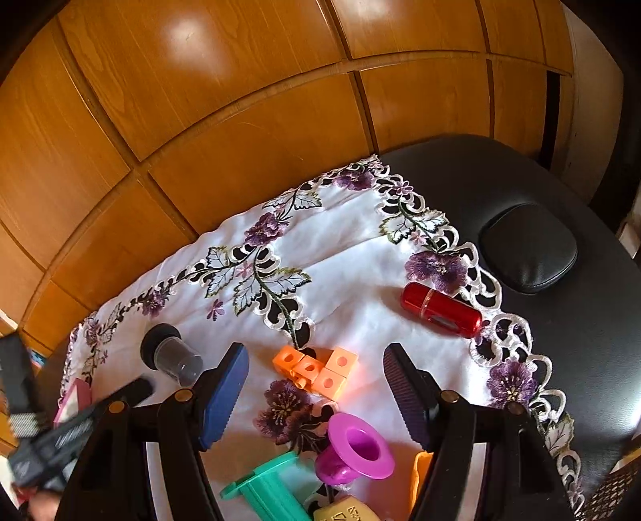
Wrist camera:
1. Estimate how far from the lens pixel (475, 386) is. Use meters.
0.144 m.
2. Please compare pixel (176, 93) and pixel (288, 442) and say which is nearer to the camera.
Should be pixel (288, 442).
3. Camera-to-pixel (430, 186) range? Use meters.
0.280 m, roughly.
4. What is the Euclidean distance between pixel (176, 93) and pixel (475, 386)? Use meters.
Somewhere around 0.486 m.
